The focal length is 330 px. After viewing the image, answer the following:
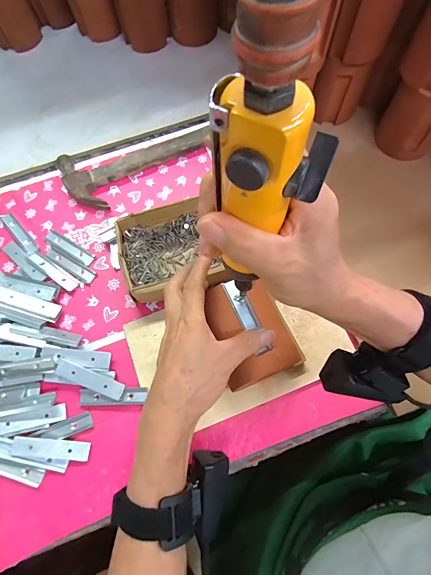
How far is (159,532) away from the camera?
249 millimetres

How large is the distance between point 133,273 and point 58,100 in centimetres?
33.5

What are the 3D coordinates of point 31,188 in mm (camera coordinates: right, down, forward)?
(-271, -145, 492)

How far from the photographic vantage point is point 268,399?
0.377 m

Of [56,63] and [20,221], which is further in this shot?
[56,63]

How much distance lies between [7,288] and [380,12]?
52.4 centimetres

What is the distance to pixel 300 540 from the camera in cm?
37.0

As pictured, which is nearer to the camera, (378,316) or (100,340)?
(378,316)

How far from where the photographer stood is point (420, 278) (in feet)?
1.357

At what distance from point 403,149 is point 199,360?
0.407 m

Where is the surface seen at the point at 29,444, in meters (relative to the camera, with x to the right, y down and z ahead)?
(-0.197, 0.166, 0.354)

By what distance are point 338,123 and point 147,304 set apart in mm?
385

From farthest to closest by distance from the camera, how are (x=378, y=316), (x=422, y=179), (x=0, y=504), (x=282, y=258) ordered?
(x=422, y=179) > (x=0, y=504) > (x=378, y=316) > (x=282, y=258)

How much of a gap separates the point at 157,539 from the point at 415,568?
0.649 feet

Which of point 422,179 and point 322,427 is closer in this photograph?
point 322,427

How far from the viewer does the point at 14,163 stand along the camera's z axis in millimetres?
499

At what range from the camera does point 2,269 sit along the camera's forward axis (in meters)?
0.440

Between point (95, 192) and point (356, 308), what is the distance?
0.407 metres

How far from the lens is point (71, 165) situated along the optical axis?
1.590 ft

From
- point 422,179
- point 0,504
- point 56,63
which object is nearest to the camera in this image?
point 0,504

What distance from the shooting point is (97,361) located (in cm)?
38.4

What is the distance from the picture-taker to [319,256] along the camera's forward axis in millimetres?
194

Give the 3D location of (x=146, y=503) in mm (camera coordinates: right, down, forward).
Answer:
(-52, 162, 250)
